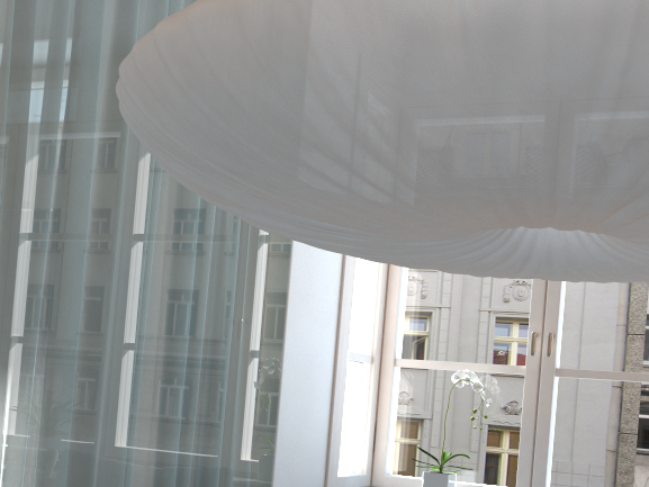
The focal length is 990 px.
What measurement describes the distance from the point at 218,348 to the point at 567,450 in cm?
5839

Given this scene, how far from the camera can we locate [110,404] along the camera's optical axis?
8.22 feet

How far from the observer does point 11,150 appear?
220cm

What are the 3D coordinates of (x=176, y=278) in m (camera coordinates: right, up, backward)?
(-0.41, -0.10, -2.79)

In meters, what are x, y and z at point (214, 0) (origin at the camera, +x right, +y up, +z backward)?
(-0.13, 0.29, -1.26)

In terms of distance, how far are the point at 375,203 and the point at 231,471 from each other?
5.97ft

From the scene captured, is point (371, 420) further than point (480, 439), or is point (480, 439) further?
point (480, 439)

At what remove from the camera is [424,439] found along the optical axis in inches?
2468

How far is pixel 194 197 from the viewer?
9.46ft

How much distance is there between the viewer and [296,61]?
1.22 m

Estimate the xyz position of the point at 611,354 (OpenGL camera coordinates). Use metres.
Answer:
(16.94, -6.52, -58.20)

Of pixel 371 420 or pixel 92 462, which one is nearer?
pixel 92 462

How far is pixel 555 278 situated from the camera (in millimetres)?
1995

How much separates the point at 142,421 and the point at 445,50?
177 cm

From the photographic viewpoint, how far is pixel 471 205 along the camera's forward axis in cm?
142

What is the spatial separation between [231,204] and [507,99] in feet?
2.34

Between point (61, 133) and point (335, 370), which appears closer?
point (61, 133)

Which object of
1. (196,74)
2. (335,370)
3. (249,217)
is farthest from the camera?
(335,370)

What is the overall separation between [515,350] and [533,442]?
58648 millimetres

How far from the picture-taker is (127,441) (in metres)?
2.57

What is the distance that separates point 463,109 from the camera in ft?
3.87

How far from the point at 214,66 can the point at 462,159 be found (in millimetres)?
332

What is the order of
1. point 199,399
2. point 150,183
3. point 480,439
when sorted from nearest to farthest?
point 150,183, point 199,399, point 480,439
